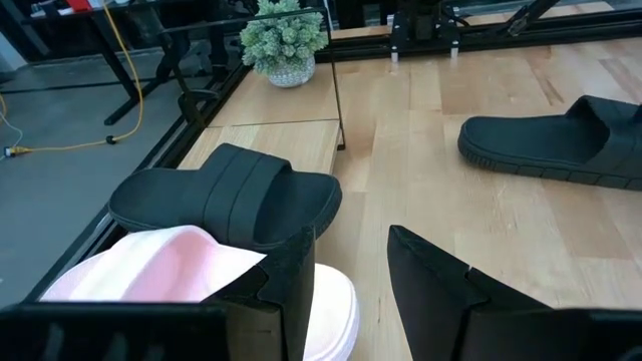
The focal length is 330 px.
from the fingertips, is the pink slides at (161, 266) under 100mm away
No

